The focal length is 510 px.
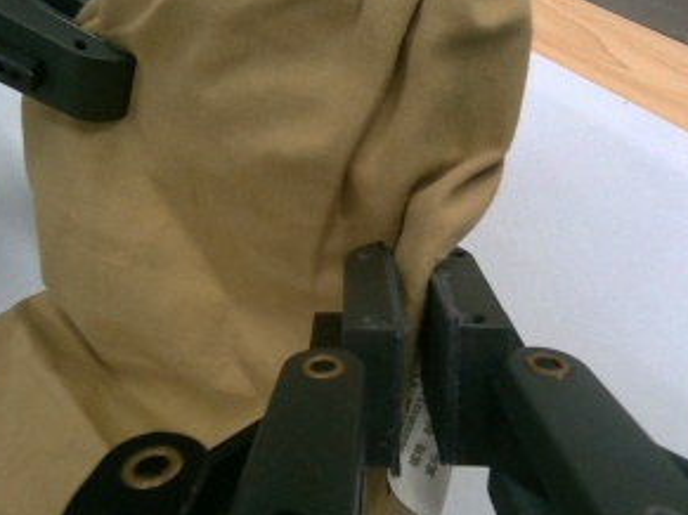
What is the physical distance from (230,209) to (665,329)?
17.3 cm

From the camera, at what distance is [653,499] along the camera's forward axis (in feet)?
0.158

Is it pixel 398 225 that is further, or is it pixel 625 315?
pixel 625 315

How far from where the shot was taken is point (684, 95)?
295mm

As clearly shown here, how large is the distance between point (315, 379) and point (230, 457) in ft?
0.047

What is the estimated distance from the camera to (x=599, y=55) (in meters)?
0.322

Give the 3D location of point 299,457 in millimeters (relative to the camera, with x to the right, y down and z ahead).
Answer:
(-5, 22, 55)

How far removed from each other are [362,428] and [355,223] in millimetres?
53

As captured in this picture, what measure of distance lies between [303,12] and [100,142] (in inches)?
2.51

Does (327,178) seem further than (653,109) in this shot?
No

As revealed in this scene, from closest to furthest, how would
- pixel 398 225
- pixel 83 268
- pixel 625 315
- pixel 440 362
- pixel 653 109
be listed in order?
pixel 440 362, pixel 398 225, pixel 83 268, pixel 625 315, pixel 653 109

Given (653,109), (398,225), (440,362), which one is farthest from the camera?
(653,109)

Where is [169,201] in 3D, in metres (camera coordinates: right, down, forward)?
(-0.043, -0.014, 0.126)

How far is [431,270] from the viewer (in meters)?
0.096

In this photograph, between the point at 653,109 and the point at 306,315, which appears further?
the point at 653,109

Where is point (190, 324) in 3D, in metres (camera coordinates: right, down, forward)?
(-0.040, 0.018, 0.135)

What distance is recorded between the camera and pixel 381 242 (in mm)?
107

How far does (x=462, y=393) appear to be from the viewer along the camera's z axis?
0.258 ft

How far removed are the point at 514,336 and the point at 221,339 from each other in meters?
0.082

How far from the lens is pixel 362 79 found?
92 millimetres

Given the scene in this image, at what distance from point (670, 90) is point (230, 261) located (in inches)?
11.73

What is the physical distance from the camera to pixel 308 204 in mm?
104

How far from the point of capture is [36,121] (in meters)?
0.129
